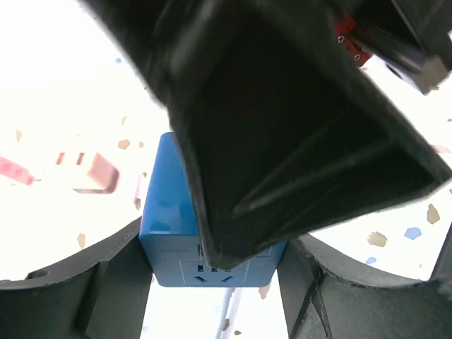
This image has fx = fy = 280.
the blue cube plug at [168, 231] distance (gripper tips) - 50 millimetres.
